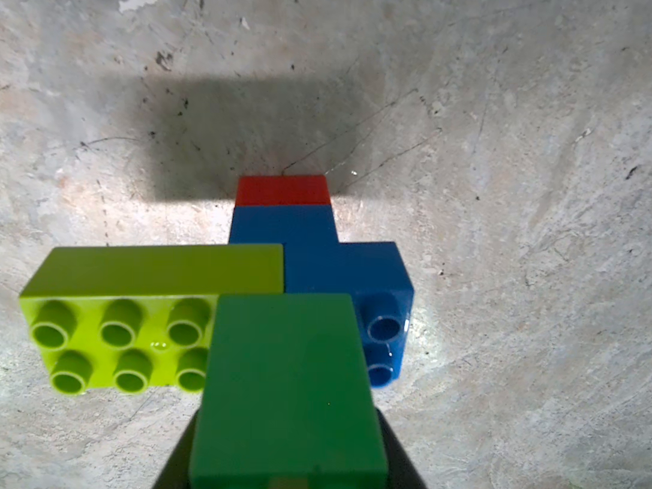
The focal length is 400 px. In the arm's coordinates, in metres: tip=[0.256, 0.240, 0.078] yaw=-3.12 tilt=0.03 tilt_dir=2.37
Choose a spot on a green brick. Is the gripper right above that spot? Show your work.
Green brick: pixel (119, 307)
Spot straight below the gripper: (278, 240)
Offset right in the image ≈ -0.037 m
Offset up in the image ≈ 0.024 m, ignoring height (the point only appears below the landing spot because of the viewpoint)
Image right, in the arm's axes = (cos(yaw), sin(yaw)) = (cos(-3.12), sin(-3.12)) = (-1.000, -0.022)
Image up, in the arm's axes = (-sin(yaw), cos(yaw)) = (0.022, -1.000)
Move = offset right × image right + offset up × image up = -0.037 × (-1.000, -0.022) + 0.024 × (0.022, -1.000) = (0.038, -0.023) m
Goal = tip + move = (0.256, 0.240) + (0.038, -0.023) = (0.294, 0.217) m
Distance to move = √(0.038² + (-0.023)²) = 0.044 m
Lined up (within 0.02 m)? 0.044 ≥ 0.02, so no
